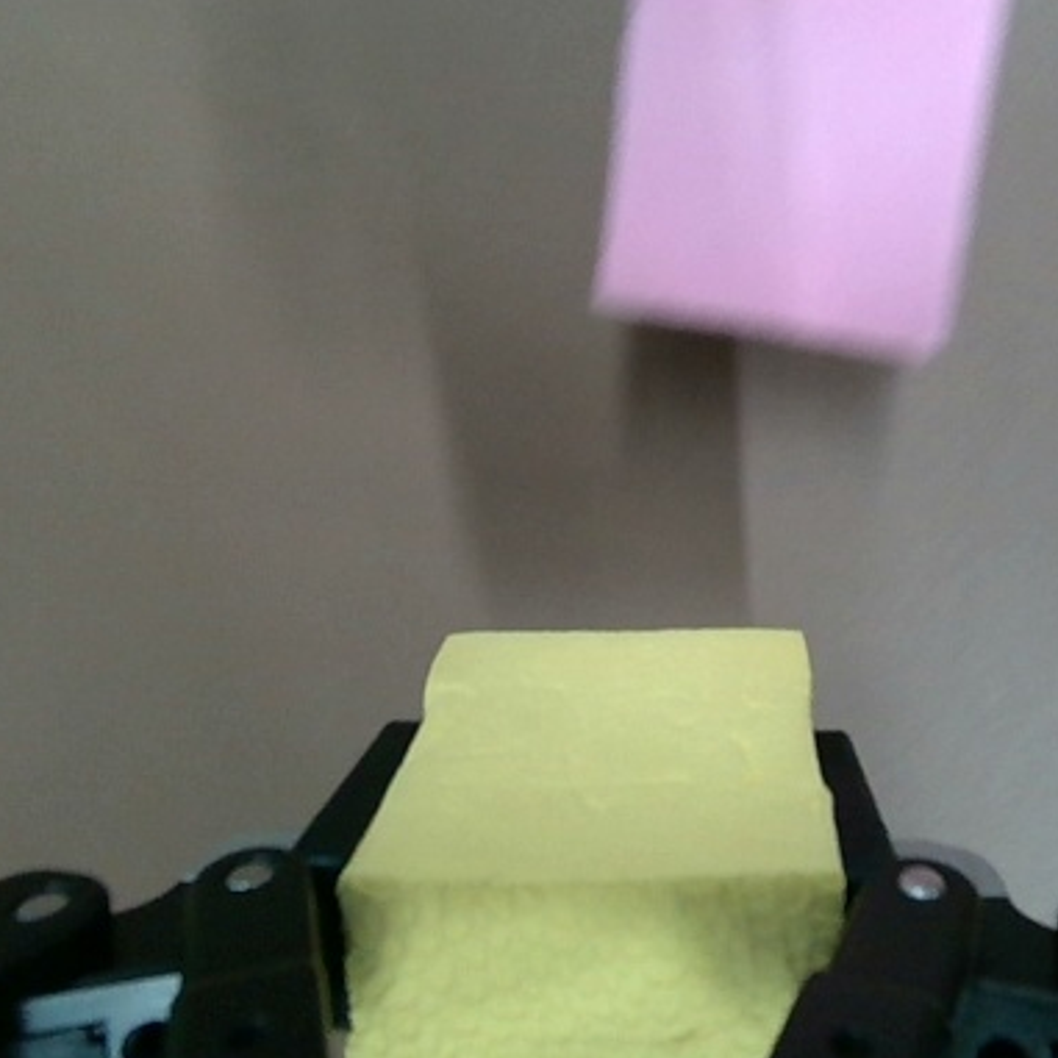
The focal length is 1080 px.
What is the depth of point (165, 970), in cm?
10.5
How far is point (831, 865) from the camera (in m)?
0.123
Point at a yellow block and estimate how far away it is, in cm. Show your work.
Location: (592, 870)
Edge pixels: (359, 846), (837, 846)
Size in the image = 837 − 359 = 478 px
Real size ≈ 5.6 cm
Distance from the camera = focal length × real size / size in the image = 1080 × 5.6 / 478 = 12.7 cm
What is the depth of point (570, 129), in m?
0.241
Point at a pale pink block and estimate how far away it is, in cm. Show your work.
Location: (806, 79)
Edge pixels: (617, 105), (979, 164)
Size in the image = √((979 − 617)² + (164 − 105)²) = 367 px
Real size ≈ 6.0 cm
Distance from the camera = focal length × real size / size in the image = 1080 × 6.0 / 367 = 17.7 cm
